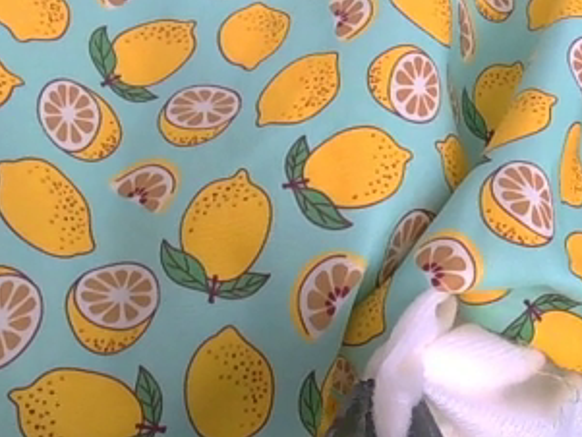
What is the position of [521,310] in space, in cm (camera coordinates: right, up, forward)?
(4.9, -1.9, 15.6)

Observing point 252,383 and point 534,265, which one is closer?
point 534,265

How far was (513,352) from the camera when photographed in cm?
15.2

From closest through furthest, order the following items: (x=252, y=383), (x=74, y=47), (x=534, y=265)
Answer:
1. (x=534, y=265)
2. (x=252, y=383)
3. (x=74, y=47)

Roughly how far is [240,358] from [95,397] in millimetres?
37

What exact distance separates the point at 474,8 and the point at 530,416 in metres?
0.116

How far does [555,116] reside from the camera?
6.91 inches

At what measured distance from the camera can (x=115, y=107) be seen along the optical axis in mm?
203

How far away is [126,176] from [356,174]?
6.1cm

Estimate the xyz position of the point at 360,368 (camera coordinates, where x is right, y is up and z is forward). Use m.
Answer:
(0.014, -0.031, 0.153)

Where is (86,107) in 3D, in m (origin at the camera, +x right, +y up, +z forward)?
(-0.050, 0.027, 0.202)

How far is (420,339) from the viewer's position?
14.1 centimetres

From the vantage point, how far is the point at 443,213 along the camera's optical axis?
6.34 inches

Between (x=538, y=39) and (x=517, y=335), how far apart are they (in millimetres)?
85

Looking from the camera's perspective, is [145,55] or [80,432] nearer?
[80,432]

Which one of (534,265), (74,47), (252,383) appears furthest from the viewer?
(74,47)

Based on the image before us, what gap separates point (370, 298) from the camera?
162 mm

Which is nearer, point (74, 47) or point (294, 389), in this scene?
point (294, 389)

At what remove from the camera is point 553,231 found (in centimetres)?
16.0

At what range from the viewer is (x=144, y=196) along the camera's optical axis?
0.640 ft

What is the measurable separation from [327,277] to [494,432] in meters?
0.050

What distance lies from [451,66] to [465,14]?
2.2 cm

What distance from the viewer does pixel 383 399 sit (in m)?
0.129
